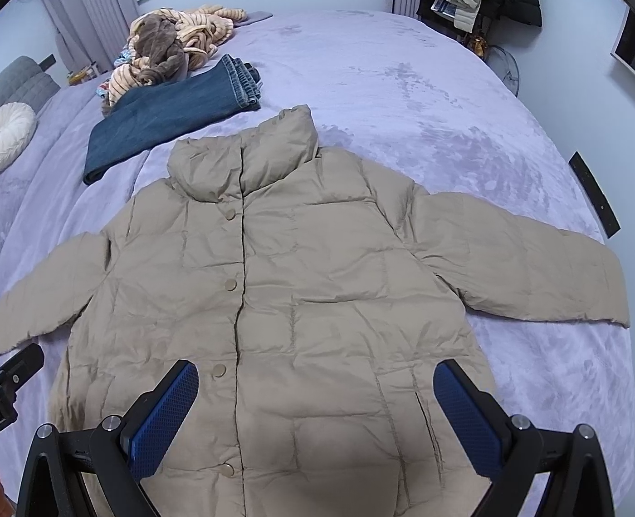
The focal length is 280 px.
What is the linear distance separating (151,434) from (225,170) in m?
0.357

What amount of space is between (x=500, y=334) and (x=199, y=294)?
374mm

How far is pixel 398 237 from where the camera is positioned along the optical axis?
0.322m

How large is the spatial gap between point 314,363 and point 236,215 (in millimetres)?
219

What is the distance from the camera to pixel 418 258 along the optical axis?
30.7 cm

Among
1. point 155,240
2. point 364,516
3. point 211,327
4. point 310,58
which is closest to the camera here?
point 364,516

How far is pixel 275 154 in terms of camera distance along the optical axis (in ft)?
1.157

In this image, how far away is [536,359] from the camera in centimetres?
25.6

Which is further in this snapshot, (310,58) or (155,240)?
(310,58)

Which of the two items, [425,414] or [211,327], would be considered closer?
[425,414]

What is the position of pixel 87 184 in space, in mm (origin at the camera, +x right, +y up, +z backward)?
(-520, 184, -458)

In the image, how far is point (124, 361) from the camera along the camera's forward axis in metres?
0.257

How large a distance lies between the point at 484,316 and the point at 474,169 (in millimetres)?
257

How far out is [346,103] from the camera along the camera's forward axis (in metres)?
0.507

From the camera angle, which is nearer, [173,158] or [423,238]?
[423,238]

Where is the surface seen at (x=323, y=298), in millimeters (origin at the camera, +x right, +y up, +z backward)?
(7, -43, -299)

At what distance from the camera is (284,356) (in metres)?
0.262

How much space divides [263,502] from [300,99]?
658 millimetres

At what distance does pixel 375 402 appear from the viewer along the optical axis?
0.233 m

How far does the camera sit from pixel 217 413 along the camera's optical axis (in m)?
0.226

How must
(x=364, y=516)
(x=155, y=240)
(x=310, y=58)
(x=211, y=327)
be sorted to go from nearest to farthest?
(x=364, y=516) < (x=211, y=327) < (x=155, y=240) < (x=310, y=58)

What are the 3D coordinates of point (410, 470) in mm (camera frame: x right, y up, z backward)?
(91, -199, -198)

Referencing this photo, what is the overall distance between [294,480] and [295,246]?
0.256 meters
